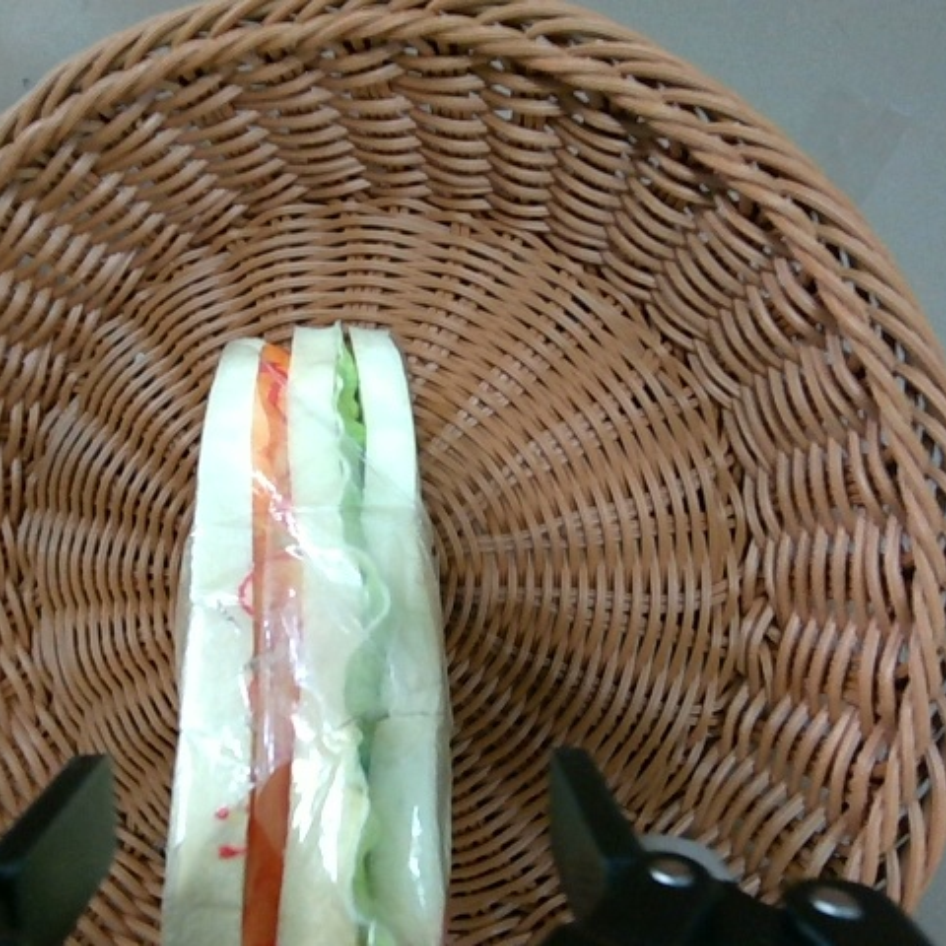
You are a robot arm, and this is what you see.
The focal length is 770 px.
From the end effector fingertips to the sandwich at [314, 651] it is 28 mm.
